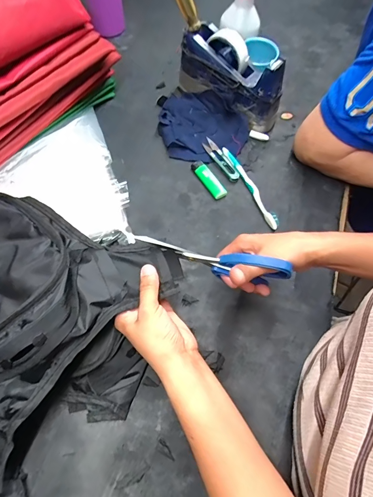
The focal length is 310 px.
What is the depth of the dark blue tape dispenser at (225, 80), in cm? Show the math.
Edge pixels: (181, 50), (280, 99)
True size parallel to the image plane ≈ 20.3 cm
Apparent size = √((280 - 181)² + (99 - 50)²) = 110 px
Distance from the camera = focal length · true size / apparent size = 310 · 20.3 / 110 = 57.2 cm
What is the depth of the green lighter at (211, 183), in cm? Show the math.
Edge pixels: (195, 162), (223, 198)
True size parallel to the image plane ≈ 7.7 cm
Apparent size = √((223 - 195)² + (198 - 162)²) = 46 px
Distance from the camera = focal length · true size / apparent size = 310 · 7.7 / 46 = 51.9 cm
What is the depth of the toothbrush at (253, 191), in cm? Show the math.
Edge pixels: (223, 147), (277, 228)
True size parallel to the image plane ≈ 16.5 cm
Apparent size = √((277 - 223)² + (228 - 147)²) = 97 px
Distance from the camera = focal length · true size / apparent size = 310 · 16.5 / 97 = 52.7 cm
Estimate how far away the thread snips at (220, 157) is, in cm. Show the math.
Edge pixels: (206, 138), (239, 178)
True size parallel to the image plane ≈ 9.2 cm
Apparent size = √((239 - 206)² + (178 - 138)²) = 52 px
Distance from the camera = focal length · true size / apparent size = 310 · 9.2 / 52 = 54.8 cm
